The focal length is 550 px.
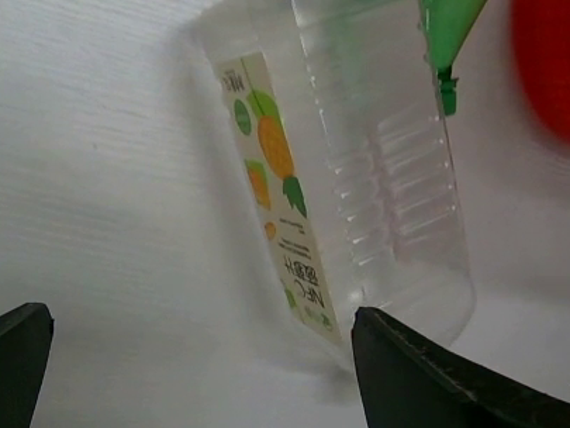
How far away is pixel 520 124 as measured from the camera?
372 mm

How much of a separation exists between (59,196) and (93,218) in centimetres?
1.9

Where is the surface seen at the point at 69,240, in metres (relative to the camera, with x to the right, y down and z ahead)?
(-0.103, 0.012, 0.255)

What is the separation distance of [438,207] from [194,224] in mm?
118

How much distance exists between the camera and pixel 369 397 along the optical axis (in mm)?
135

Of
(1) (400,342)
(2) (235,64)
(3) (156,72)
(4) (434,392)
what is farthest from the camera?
(3) (156,72)

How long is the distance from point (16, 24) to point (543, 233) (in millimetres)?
351

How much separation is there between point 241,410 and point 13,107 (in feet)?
0.667

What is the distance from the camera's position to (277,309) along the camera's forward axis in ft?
1.030

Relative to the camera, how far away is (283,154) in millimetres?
232

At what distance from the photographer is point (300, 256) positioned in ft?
0.840

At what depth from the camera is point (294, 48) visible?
217 mm

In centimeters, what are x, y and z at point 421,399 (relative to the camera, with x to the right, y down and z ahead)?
(2.4, 3.3, 9.9)

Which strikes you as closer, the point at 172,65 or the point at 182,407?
the point at 172,65

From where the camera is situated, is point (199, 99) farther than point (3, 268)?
Yes

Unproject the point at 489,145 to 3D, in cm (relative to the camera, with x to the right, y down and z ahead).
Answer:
(12.6, -4.2, 36.4)

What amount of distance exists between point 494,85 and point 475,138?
3.4 centimetres

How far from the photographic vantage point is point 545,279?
1.343ft

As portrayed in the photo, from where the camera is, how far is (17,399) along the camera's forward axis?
0.391 feet

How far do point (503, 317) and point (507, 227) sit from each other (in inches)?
2.54

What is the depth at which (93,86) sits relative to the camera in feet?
0.820

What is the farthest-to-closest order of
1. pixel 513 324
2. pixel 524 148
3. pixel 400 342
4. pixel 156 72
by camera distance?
pixel 513 324, pixel 524 148, pixel 156 72, pixel 400 342

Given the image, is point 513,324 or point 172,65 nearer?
point 172,65
